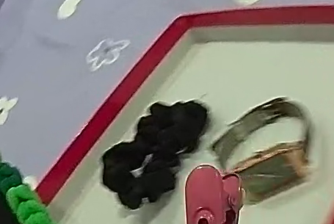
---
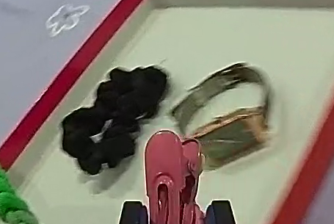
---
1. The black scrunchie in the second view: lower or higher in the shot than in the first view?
higher
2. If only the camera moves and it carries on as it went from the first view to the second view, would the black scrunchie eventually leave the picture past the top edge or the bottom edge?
the top edge
